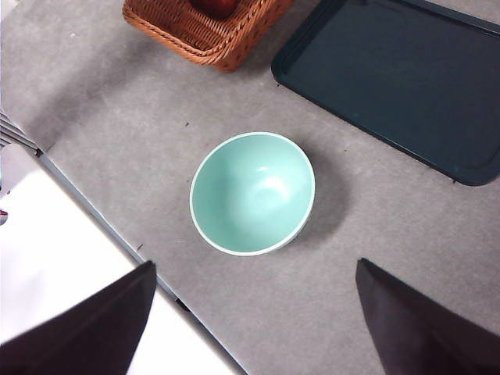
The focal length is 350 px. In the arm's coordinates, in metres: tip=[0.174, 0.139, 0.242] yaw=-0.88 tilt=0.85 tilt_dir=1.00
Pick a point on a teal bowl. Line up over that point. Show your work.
Teal bowl: at (252, 192)
Spot straight below the gripper: (336, 318)
Offset right in the picture ≈ -0.078 m
Offset up in the picture ≈ 0.129 m
Picture right, in the arm's axes = (cos(yaw), sin(yaw)) = (cos(-0.88), sin(-0.88)) = (0.637, -0.771)
Picture up, in the arm's axes = (-sin(yaw), cos(yaw)) = (0.771, 0.637)
Move = offset right × picture right + offset up × picture up = -0.078 × (0.637, -0.771) + 0.129 × (0.771, 0.637) = (0.050, 0.142) m
Goal = tip + move = (0.174, 0.139) + (0.050, 0.142) = (0.224, 0.281) m
Distance to move = √(0.050² + 0.142²) = 0.151 m
Lined up to begin with (within 0.02 m)? 0.151 ≥ 0.02, so no
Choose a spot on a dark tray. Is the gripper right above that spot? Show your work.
Dark tray: at (406, 79)
Spot straight below the gripper: (336, 318)
Offset right in the picture ≈ 0.093 m
Offset up in the picture ≈ 0.233 m
Picture right, in the arm's axes = (cos(yaw), sin(yaw)) = (cos(-0.88), sin(-0.88)) = (0.637, -0.771)
Picture up, in the arm's axes = (-sin(yaw), cos(yaw)) = (0.771, 0.637)
Move = offset right × picture right + offset up × picture up = 0.093 × (0.637, -0.771) + 0.233 × (0.771, 0.637) = (0.239, 0.077) m
Goal = tip + move = (0.174, 0.139) + (0.239, 0.077) = (0.413, 0.216) m
Distance to move = √(0.239² + 0.077²) = 0.251 m
Lined up (within 0.02 m)? 0.251 ≥ 0.02, so no
